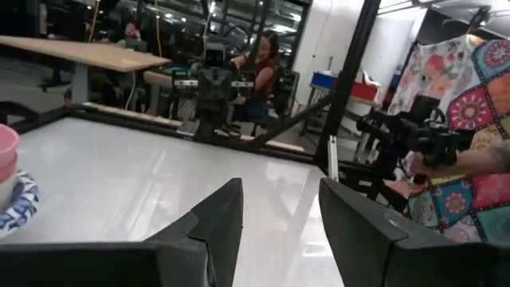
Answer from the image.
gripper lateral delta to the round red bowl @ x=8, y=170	26 centimeters left.
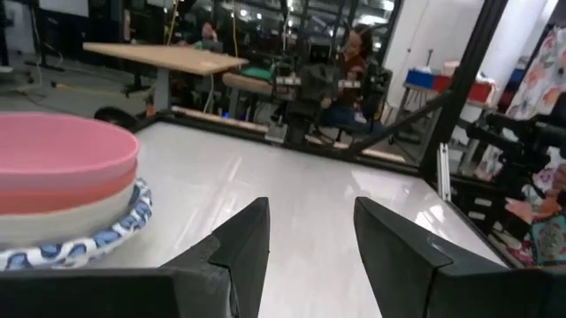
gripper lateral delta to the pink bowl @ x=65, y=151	26 centimeters left.
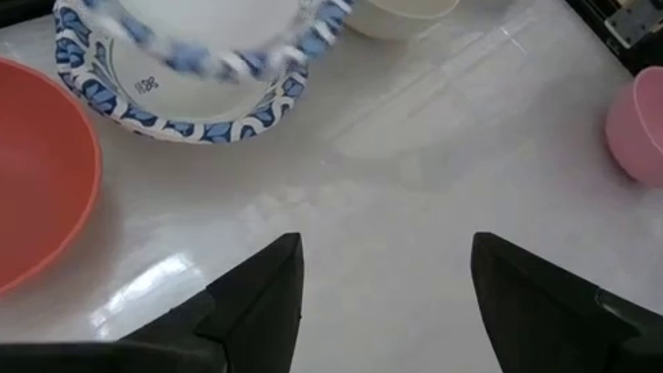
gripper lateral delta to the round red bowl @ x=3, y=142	24 centimeters left.
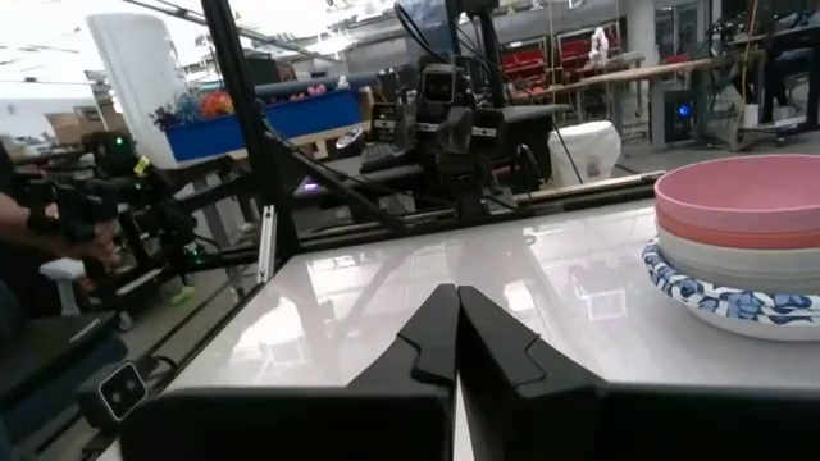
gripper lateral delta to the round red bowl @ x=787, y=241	26 centimeters right.
